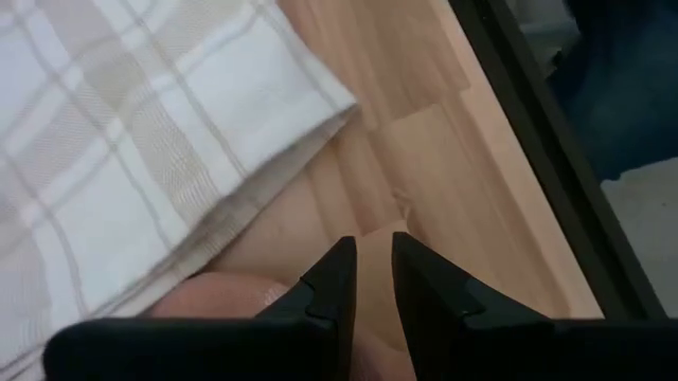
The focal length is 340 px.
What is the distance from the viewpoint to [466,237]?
131 millimetres

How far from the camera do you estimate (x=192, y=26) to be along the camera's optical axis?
0.427ft

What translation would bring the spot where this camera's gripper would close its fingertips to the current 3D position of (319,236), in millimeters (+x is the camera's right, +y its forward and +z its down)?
(-19, 26, -2)

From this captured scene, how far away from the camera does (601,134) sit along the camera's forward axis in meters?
0.298

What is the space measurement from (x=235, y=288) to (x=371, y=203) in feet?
0.195

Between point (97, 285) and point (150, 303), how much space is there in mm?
20

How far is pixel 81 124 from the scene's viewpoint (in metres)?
0.133

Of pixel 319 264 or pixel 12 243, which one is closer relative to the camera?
pixel 319 264

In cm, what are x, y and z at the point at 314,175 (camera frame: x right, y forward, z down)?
(-1.1, 13.8, -0.8)

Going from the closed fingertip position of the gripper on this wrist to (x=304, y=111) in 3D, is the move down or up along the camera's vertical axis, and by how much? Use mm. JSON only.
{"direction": "up", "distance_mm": 49}

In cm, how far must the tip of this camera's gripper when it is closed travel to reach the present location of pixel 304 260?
3.6

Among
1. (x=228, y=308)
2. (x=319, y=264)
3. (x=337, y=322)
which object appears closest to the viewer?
(x=337, y=322)

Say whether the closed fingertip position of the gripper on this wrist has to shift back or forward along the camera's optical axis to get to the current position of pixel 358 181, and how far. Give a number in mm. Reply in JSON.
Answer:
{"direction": "forward", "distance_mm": 27}

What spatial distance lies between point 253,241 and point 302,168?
0.035 m

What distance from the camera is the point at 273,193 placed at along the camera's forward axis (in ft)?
0.449

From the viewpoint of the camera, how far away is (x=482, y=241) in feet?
0.429

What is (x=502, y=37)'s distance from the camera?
0.455 feet

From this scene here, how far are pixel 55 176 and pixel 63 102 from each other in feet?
0.098

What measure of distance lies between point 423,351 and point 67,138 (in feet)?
0.495

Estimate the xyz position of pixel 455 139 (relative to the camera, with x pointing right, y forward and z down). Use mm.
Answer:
(45, 135, -22)

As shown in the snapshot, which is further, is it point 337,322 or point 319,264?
point 319,264

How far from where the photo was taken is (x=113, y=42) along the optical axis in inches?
5.34

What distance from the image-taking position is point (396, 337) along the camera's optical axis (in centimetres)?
12.9

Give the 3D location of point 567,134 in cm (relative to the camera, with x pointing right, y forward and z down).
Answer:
(8.9, 13.4, -2.3)

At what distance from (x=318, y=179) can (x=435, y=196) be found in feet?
0.153

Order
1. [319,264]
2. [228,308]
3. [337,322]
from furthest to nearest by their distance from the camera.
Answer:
[228,308] > [319,264] > [337,322]

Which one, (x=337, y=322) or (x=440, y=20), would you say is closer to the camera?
(x=337, y=322)
